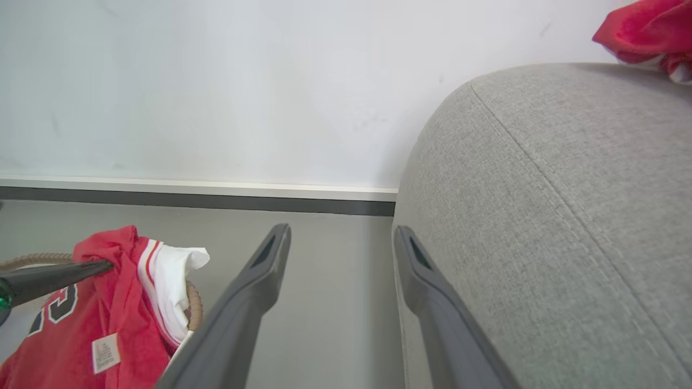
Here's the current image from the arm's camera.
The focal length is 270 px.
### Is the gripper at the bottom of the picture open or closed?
The gripper is open.

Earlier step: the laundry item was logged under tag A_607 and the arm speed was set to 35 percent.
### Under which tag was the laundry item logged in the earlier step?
A_607

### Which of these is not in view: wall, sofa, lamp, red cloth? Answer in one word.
Lamp

### Depth reading at the point at (581, 213) (inches)? A rough figure will do. Just the number.
4

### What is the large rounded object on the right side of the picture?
Grey upholstered furniture, like a sofa arm

### From where this photo was taken, how far away is the dark baseboard located at (189, 197) (inches)? A rough figure will do. Just the number.
22

